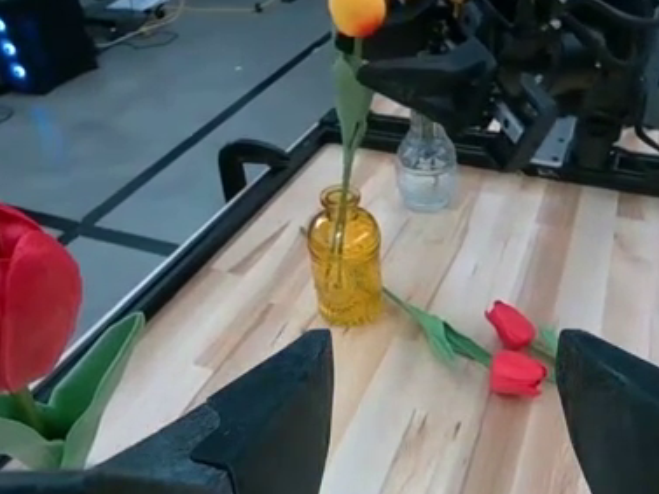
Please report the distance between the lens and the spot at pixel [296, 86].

That's 324.3 centimetres.

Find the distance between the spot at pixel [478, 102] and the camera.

Approximately 35.6 centimetres.

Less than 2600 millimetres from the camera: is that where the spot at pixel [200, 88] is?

no

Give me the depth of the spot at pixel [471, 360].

48.4 centimetres from the camera.

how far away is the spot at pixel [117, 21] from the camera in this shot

Roughly 406.5 centimetres.

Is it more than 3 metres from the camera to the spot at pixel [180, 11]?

yes

